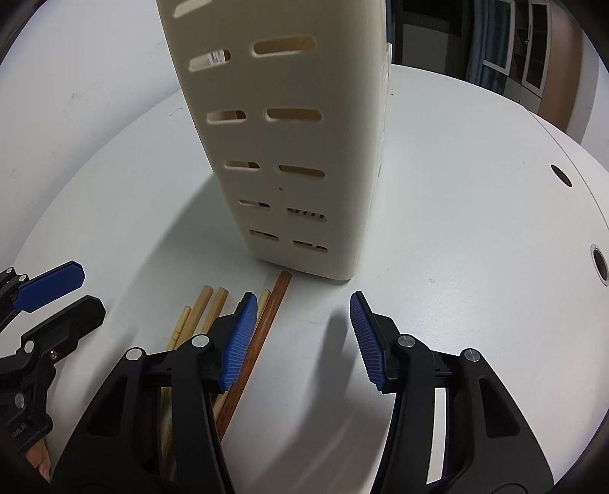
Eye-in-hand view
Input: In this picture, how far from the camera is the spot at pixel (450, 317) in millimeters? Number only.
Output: 114
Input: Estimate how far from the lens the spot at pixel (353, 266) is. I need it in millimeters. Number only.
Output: 124
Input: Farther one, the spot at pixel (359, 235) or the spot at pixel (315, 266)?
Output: spot at pixel (315, 266)
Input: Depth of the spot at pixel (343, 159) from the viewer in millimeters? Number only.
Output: 71
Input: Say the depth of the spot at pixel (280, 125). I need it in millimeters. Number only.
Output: 68
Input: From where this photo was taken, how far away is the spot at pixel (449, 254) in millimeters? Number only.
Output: 141
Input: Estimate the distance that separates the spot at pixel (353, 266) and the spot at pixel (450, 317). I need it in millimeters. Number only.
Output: 70
